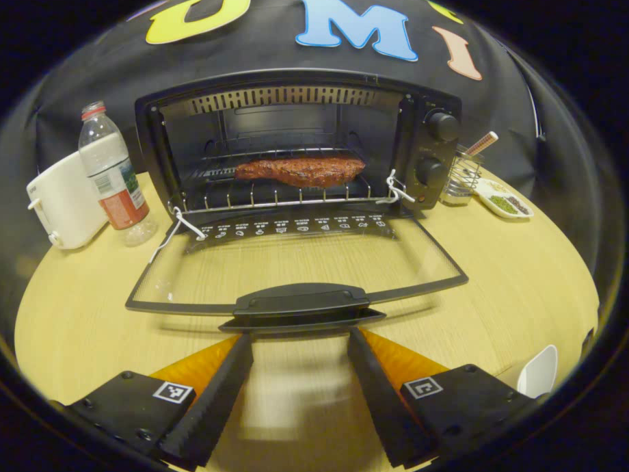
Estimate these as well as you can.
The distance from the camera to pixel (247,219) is 26 cm.
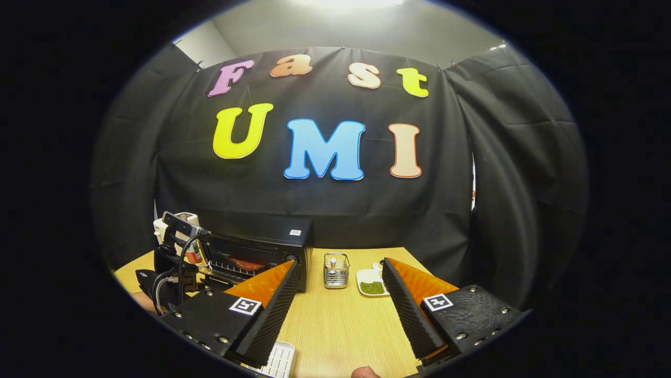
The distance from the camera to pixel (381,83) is 70 cm.
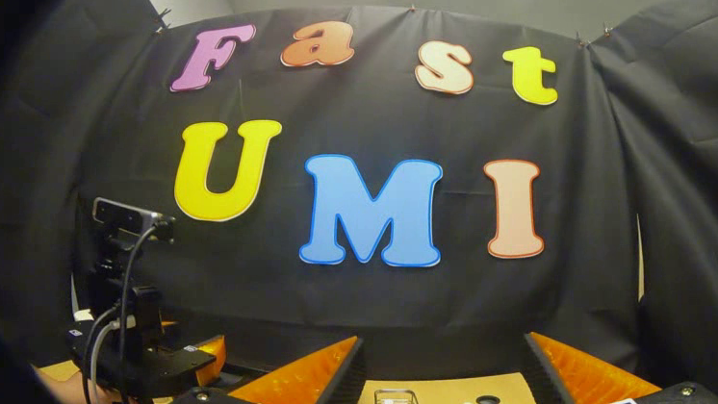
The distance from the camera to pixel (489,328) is 66 cm.
